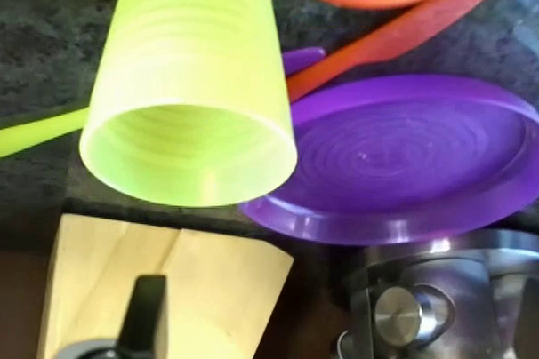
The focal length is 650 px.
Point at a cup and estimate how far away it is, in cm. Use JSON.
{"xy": [189, 131], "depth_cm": 26.2}
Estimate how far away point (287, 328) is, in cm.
59.8
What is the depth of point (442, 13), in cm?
27.7
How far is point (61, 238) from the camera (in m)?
0.466
